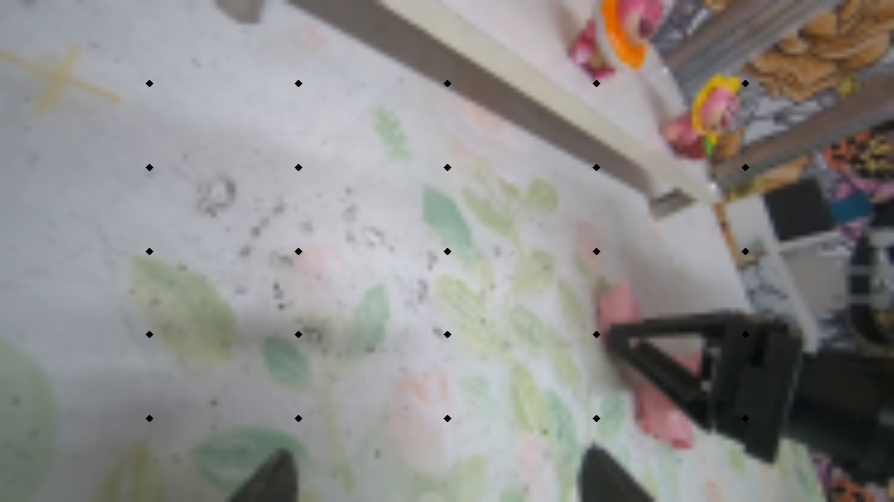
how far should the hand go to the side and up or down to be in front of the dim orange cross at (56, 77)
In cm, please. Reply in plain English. The in-plane displacement between the gripper axis and the dim orange cross at (56, 77) amounts to 13.4 cm to the left and 8.3 cm up.
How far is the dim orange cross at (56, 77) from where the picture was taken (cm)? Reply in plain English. By my estimate, the dim orange cross at (56, 77) is 13.0 cm from the camera.
